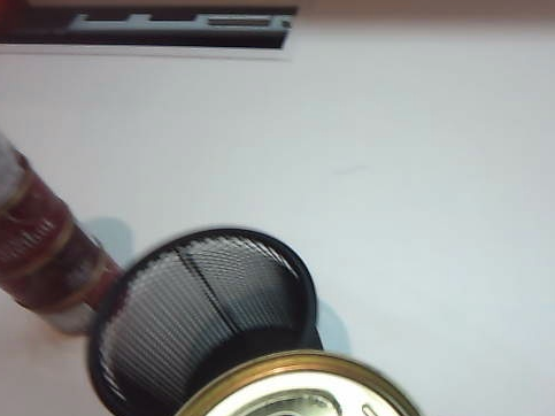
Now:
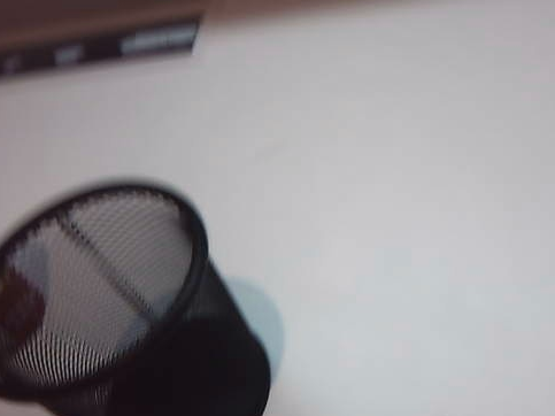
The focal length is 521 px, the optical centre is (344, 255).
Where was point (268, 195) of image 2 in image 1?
[344, 217]
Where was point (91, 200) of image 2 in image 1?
[207, 240]
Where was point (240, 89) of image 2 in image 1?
[327, 97]
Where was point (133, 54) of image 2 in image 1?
[225, 40]
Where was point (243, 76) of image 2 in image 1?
[330, 84]
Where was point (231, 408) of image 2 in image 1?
out of view
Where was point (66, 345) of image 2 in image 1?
[166, 353]
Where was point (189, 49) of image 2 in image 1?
[279, 45]
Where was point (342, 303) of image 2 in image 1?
[404, 340]
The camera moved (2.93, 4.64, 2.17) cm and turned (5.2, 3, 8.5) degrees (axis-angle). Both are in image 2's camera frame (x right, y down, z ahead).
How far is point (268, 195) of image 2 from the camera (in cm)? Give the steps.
Same point in image 1: (344, 217)
Lens distortion: small
Corrected for the turn = (344, 217) rotated by (-5.2, -3, -8.5) degrees = (315, 267)
Shift in y = 267 − 195 = 72 px
Pixels from centre = 267 − 255 = 12 px
Depth = (focal length × move down − pixels from centre × move ahead) / shift = (521 × 4.64 − 12 × 2.17) / 72 = (2417.44 − 26.04) / 72 = 2391.4 / 72 = 33.2 cm
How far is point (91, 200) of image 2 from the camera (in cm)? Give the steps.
Same point in image 1: (207, 240)
Lens distortion: small
Corrected for the turn = (207, 240) rotated by (-5.2, -3, -8.5) degrees = (180, 310)
Shift in y = 310 − 200 = 110 px
Pixels from centre = 310 − 255 = 55 px
Depth = (focal length × move down − pixels from centre × move ahead) / shift = (521 × 4.64 − 55 × 2.17) / 110 = (2417.44 − 119.35) / 110 = 2298.09 / 110 = 20.9 cm
